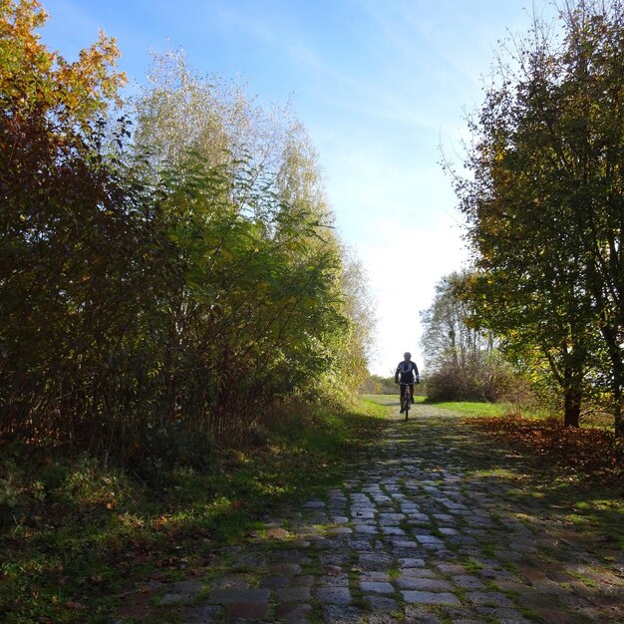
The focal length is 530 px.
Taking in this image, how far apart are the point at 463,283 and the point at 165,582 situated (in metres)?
13.4

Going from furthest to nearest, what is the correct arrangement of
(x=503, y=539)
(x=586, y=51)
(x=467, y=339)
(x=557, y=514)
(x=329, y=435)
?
(x=467, y=339)
(x=329, y=435)
(x=586, y=51)
(x=557, y=514)
(x=503, y=539)

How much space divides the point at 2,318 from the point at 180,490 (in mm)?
2792

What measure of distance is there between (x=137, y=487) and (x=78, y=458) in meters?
0.79

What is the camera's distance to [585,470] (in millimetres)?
9094

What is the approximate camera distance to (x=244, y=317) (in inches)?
348

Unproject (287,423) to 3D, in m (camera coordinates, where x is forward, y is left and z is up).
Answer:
(12.08, 0.55, -2.53)

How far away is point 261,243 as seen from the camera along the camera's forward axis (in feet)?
27.7

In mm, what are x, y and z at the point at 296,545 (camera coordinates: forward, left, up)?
(4906, 143, -2158)

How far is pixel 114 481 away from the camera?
5676 mm

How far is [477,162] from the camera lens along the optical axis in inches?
541

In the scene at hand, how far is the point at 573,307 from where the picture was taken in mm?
10273

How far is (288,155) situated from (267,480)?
17.9 m

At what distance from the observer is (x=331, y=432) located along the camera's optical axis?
13.2 m

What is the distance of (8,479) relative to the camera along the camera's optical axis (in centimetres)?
454

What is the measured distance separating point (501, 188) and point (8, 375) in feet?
33.4

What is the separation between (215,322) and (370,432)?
27.6 feet

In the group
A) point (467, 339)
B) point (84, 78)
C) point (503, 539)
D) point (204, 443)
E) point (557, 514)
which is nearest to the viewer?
point (503, 539)

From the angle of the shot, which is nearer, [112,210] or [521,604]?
[521,604]

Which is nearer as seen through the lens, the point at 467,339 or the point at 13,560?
the point at 13,560

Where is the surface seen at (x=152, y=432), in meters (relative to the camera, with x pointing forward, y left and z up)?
(6.58, 1.98, -1.49)

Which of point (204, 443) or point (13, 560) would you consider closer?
point (13, 560)

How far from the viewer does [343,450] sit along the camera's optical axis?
38.0 ft
